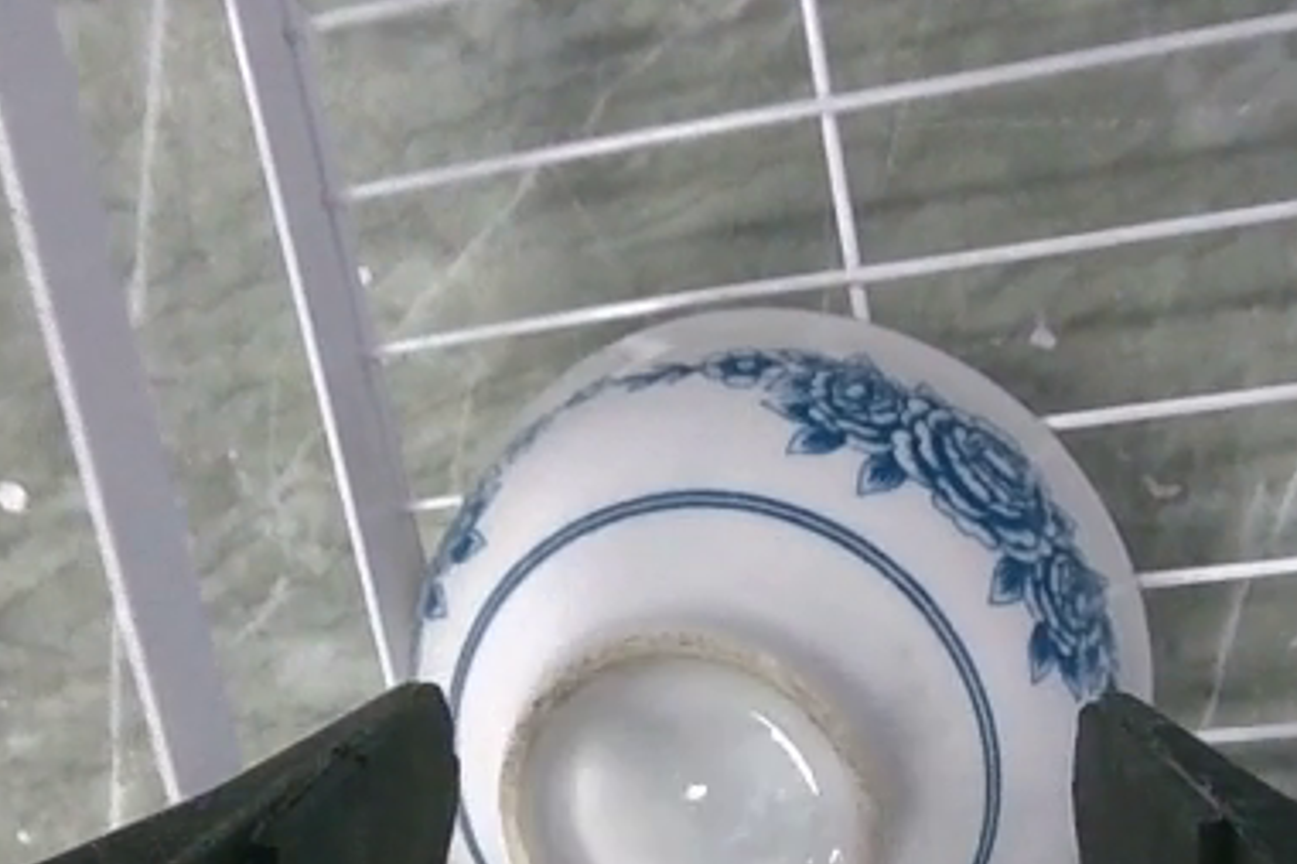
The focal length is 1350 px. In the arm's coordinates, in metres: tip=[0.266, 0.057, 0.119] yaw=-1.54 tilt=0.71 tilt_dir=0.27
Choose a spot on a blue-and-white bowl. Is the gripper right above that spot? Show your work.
Blue-and-white bowl: at (783, 599)
Spot straight below the gripper: (801, 683)
Gap right in the image ≈ -0.004 m
Gap up in the image ≈ 0.009 m
Image right, in the arm's axes = (cos(yaw), sin(yaw)) = (cos(-1.54), sin(-1.54)) = (0.031, -1.000)
Image up, in the arm's axes = (-sin(yaw), cos(yaw)) = (1.000, 0.031)
Move = gap right · image right + gap up · image up = -0.004 · (0.031, -1.000) + 0.009 · (1.000, 0.031) = (0.009, 0.004) m
Goal = tip + move = (0.266, 0.057) + (0.009, 0.004) = (0.275, 0.061) m
Distance to move = √(0.009² + 0.004²) = 0.010 m
Lined up (within 0.02 m)? 0.010 < 0.02, so yes
